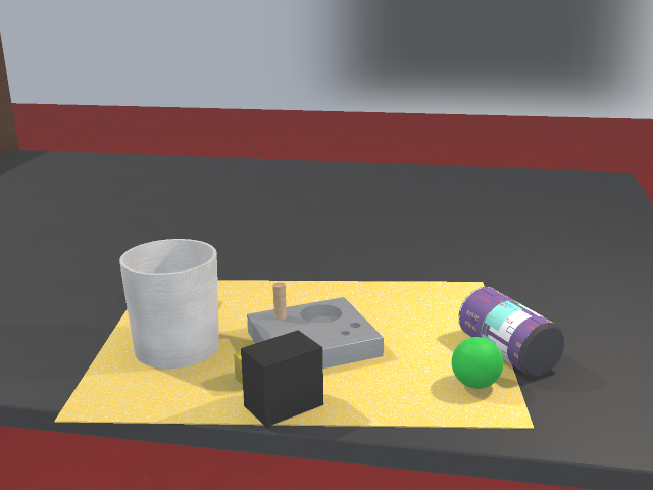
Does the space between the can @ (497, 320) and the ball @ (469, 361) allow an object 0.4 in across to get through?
Yes
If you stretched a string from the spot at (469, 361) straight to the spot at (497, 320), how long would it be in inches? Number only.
3.4
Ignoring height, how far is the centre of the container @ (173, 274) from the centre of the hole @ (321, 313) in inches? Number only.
7.2
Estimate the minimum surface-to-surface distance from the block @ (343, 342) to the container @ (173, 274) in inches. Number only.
1.6
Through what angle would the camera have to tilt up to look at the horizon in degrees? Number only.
21
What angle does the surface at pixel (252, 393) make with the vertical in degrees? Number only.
0
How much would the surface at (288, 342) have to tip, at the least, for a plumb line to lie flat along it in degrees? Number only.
90
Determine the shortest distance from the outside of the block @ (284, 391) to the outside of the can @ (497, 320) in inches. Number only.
8.4
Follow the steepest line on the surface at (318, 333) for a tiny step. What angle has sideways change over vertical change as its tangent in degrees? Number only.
90
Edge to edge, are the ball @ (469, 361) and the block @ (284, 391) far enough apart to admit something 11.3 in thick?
No
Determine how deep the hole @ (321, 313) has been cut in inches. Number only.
0.6
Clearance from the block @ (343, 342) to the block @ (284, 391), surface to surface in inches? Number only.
1.1
